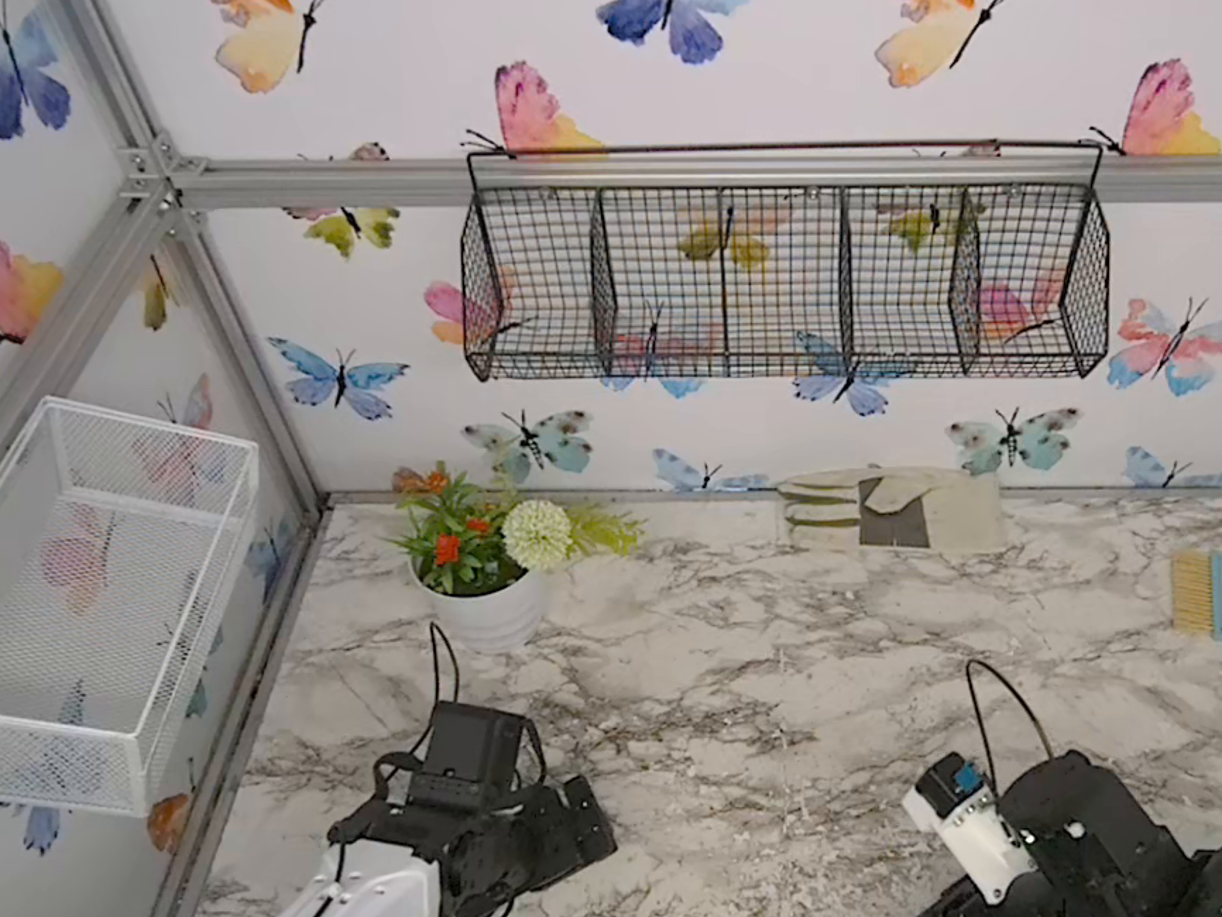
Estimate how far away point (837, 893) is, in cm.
93.0
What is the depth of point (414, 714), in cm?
104.9
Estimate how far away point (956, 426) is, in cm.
121.1
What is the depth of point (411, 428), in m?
1.194
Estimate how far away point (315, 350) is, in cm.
112.1
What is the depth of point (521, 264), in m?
0.999
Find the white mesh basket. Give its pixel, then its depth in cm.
(83, 587), 89.4 cm
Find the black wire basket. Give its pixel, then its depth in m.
(649, 258), 0.992 m
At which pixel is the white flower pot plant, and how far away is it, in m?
(479, 555), 0.987 m
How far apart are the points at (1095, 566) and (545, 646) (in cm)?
60.4
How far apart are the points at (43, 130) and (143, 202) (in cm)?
9.0
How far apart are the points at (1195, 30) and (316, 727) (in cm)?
100.7
